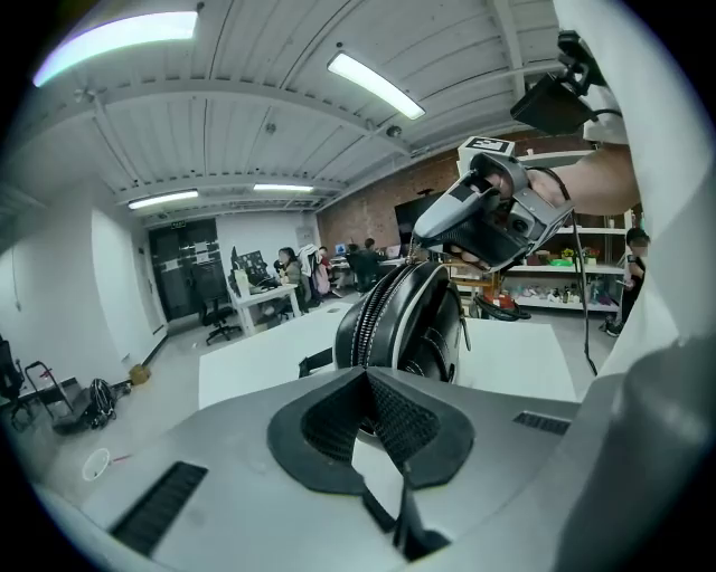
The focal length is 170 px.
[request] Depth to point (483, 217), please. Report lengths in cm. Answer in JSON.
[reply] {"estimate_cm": 16.2}
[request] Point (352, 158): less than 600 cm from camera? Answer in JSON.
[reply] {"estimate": true}
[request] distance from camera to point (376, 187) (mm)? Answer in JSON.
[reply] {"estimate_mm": 3455}
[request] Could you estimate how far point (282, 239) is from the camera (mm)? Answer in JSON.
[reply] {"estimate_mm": 4418}
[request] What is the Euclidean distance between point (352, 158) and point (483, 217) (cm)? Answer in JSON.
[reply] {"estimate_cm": 365.0}
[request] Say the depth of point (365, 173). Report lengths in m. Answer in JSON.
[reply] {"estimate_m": 3.547}
